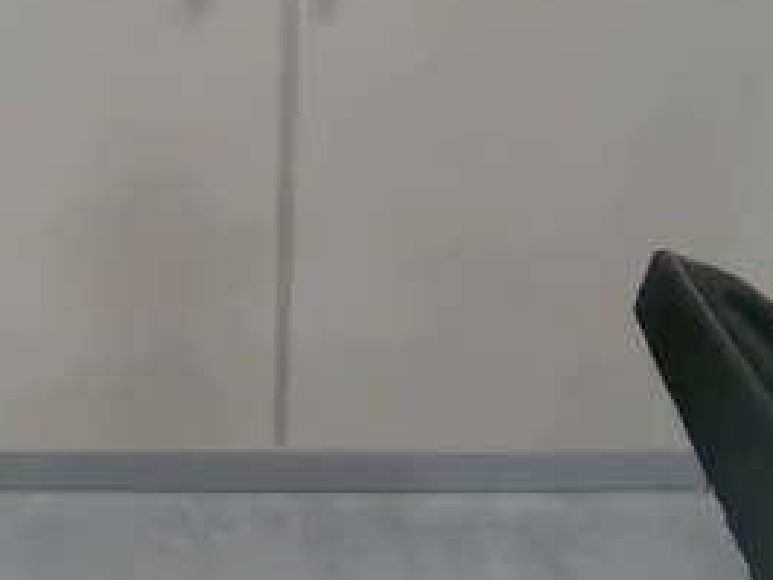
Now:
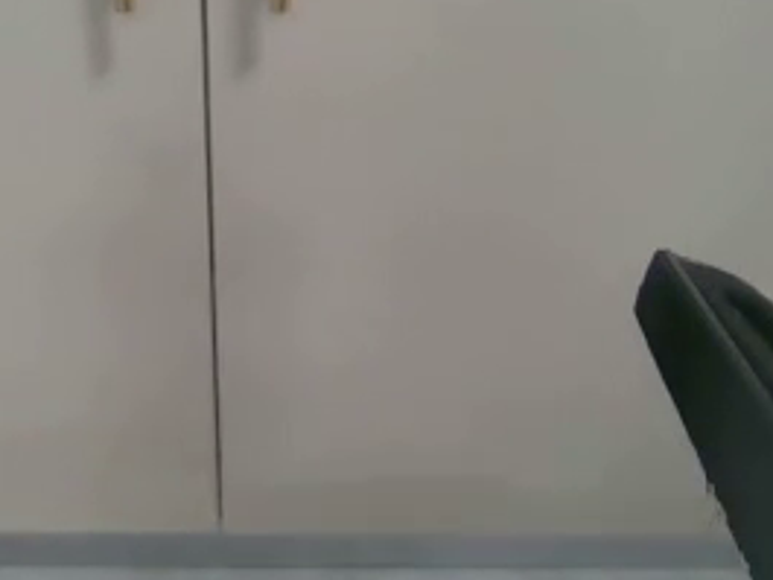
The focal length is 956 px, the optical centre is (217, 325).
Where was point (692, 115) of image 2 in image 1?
[719, 50]
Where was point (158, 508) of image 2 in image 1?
[225, 427]
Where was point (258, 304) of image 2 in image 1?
[326, 227]
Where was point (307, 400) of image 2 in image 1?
[366, 320]
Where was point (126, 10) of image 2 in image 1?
out of view
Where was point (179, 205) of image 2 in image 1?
[260, 134]
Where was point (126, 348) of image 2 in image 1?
[205, 269]
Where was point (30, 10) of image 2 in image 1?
out of view
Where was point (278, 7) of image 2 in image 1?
out of view
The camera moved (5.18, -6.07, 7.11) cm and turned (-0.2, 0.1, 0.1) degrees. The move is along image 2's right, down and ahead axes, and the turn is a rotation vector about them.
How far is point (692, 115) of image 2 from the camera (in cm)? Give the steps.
Same point in image 1: (719, 50)
Lens distortion: small
With the camera's turn undone = (719, 50) rotated by (0.2, -0.1, -0.1) degrees = (717, 46)
Shift in y = 46 - 115 = -69 px
Pixels from centre = 46 - 325 = -279 px
Depth = (focal length * move down - pixels from centre * move ahead) / shift = (956 * (-6.07) - (-279) * 7.11) / (-69) = (-5802.92 - (-1983.69)) / (-69) = -3819.23 / (-69) = 55.4 cm
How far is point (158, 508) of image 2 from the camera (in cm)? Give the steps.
Same point in image 1: (225, 427)
Lens distortion: small
With the camera's turn undone = (225, 427) rotated by (0.2, -0.1, -0.1) degrees = (224, 424)
Shift in y = 424 - 508 = -84 px
Pixels from centre = 424 - 325 = 99 px
Depth = (focal length * move down - pixels from centre * move ahead) / shift = (956 * (-6.07) - 99 * 7.11) / (-84) = (-5802.92 - 703.89) / (-84) = -6506.81 / (-84) = 77.5 cm
